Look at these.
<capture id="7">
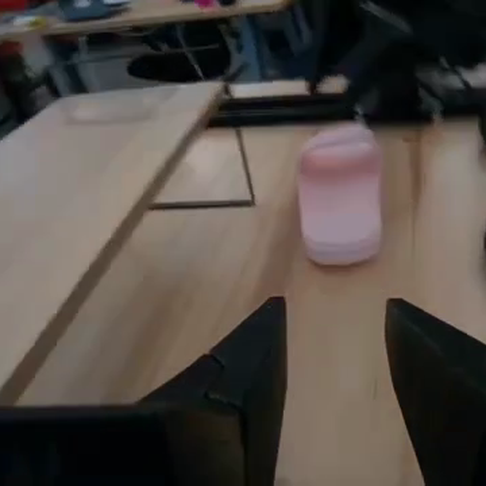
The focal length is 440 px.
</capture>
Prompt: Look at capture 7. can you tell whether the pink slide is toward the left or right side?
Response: Right

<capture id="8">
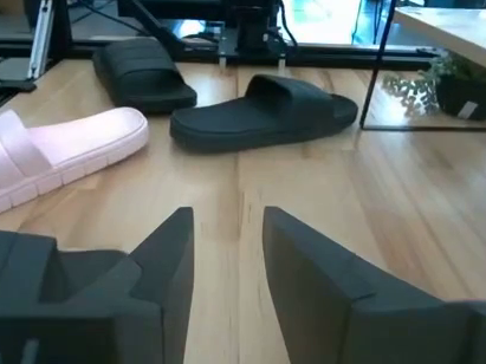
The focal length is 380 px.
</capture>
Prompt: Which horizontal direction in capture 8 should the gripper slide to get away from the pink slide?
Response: Right

